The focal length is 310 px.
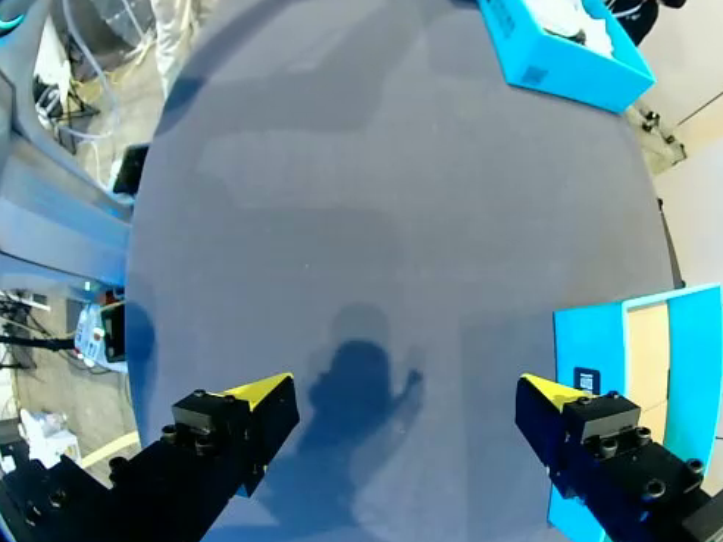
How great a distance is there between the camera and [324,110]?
429mm

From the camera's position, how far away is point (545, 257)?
388mm

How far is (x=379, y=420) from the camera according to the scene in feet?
1.169

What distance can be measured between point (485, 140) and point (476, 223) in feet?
0.474

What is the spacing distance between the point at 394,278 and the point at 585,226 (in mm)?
322

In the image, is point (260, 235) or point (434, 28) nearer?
point (260, 235)

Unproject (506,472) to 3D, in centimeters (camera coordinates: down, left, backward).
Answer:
(29.1, -19.4, -33.7)

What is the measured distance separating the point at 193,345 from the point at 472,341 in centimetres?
37.5

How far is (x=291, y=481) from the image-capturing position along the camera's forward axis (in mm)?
342

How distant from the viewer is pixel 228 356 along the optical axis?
371 mm

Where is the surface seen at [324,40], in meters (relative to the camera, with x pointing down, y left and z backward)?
(-0.428, 0.088, -0.461)

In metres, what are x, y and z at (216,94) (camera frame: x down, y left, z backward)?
(-0.305, 0.269, -0.442)

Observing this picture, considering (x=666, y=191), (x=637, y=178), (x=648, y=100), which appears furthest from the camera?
(x=648, y=100)

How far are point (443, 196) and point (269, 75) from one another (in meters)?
0.368

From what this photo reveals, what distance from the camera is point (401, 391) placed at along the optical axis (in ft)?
1.189

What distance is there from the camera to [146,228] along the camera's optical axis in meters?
0.401

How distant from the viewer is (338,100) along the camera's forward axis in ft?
1.420

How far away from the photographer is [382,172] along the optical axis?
1.346 ft

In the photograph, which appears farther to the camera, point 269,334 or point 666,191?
point 666,191

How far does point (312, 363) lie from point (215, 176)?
0.301 m

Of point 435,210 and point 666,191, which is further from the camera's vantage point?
point 666,191

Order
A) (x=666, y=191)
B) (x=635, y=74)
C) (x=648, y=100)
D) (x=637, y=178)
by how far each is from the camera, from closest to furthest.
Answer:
(x=635, y=74) → (x=637, y=178) → (x=666, y=191) → (x=648, y=100)

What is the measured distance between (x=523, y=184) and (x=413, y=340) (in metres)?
0.284
